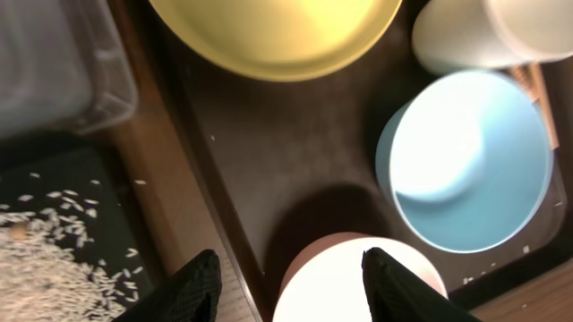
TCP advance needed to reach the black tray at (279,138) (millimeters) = 129
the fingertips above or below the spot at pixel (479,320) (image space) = above
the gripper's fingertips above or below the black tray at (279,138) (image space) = below
